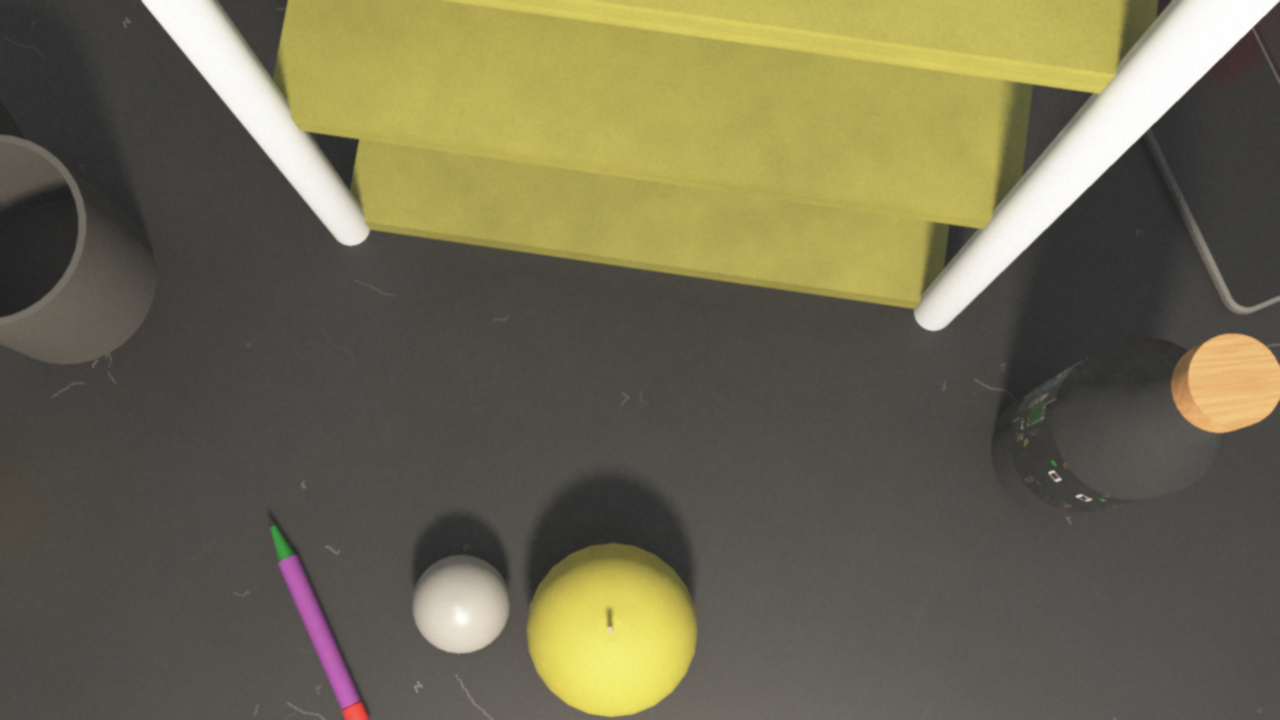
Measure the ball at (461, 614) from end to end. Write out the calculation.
True size ≈ 4.2 cm
Opposite edges: (461, 555), (461, 652)
Size in pixels = 652 - 555 = 97 px
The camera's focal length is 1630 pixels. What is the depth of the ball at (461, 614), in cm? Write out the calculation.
Distance = focal length · true size / size in pixels = 1630 · 4.2 / 97 = 70.6 cm
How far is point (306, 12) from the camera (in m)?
0.603
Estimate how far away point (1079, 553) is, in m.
0.743
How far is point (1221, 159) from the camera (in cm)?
76.4
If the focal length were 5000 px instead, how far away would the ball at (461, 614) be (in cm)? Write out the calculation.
Distance = focal length · true size / size in pixels = 5000 · 4.2 / 97 = 216.5 cm
